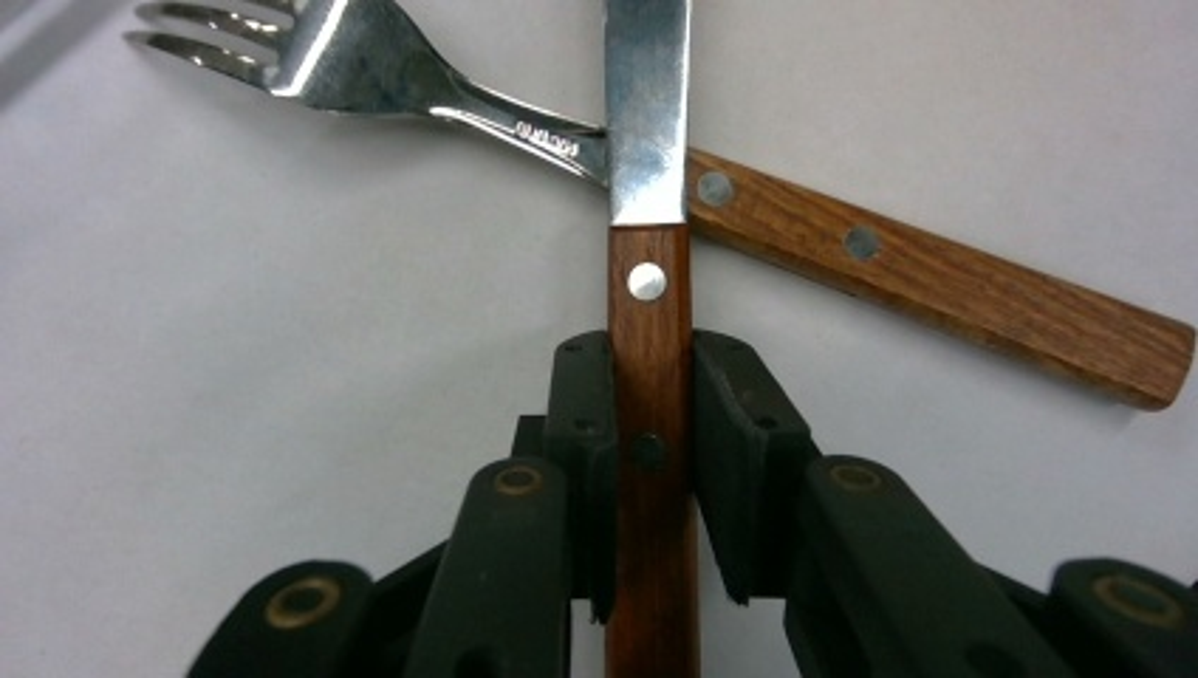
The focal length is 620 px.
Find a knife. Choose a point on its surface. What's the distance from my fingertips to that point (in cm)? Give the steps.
Where the fingertips would meet: pixel (650, 379), depth ≈ 11.4 cm
Knife: pixel (651, 275), depth ≈ 9.0 cm
Forward = object depth - fingertip depth = 9.0 - 11.4 = -2.4 cm
Right of the fingertips ≈ -0.2 cm
Down from the fingertips ≈ -1.7 cm
Total distance = sqrt(forward^2 + right^2 + down^2) = sqrt((-2.4)^2 + (-0.2)^2 + (-1.7)^2) = 2.9 cm
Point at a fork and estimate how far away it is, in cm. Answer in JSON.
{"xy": [337, 55], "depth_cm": 10.4}
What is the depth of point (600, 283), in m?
0.117
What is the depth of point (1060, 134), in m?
0.119
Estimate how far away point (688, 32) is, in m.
0.092
